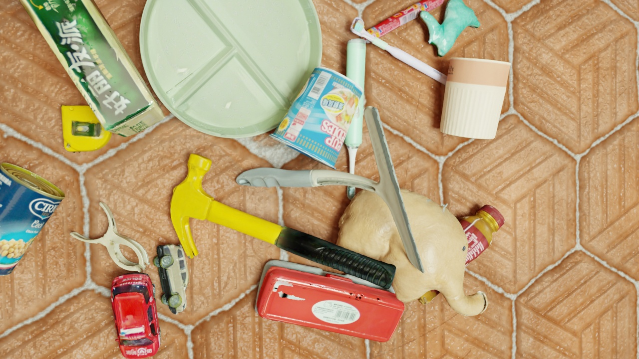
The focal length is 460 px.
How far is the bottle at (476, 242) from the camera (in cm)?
67.5
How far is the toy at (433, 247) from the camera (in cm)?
61.5
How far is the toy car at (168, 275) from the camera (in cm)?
58.9
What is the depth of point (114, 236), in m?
0.560
